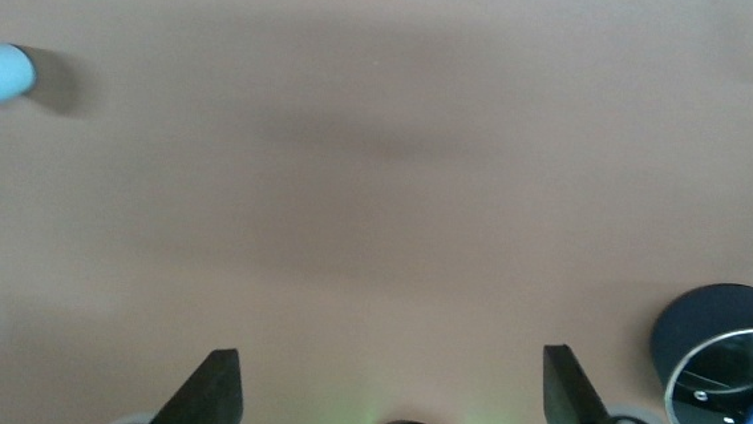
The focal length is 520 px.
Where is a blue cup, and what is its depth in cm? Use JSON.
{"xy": [16, 67], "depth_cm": 56.4}
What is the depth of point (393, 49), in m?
0.528
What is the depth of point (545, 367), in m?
0.144
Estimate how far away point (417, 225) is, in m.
0.593
